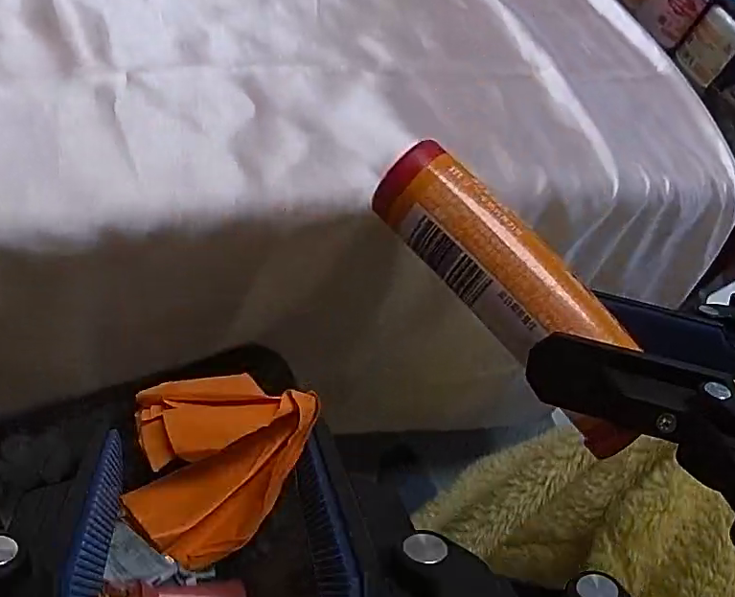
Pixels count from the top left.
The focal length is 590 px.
less depth (the shiny white cloth at column 114, row 77 vs the yellow fluffy rug at column 623, row 517) ... the shiny white cloth
the dark trash bin at column 11, row 440 camera distance ... 24.8 cm
Euclidean distance the crumpled orange paper at column 220, row 458 to the yellow fluffy rug at column 623, row 517 ... 26.6 cm
closest to lens, the tube at column 488, row 247 or point column 458, row 40 ... the tube at column 488, row 247
nearer item, point column 394, row 151 vs the crumpled orange paper at column 220, row 458 ... the crumpled orange paper at column 220, row 458
viewer distance to point column 310, row 459 ... 10.9 cm
estimated depth of point column 144, row 359 ... 25.5 cm
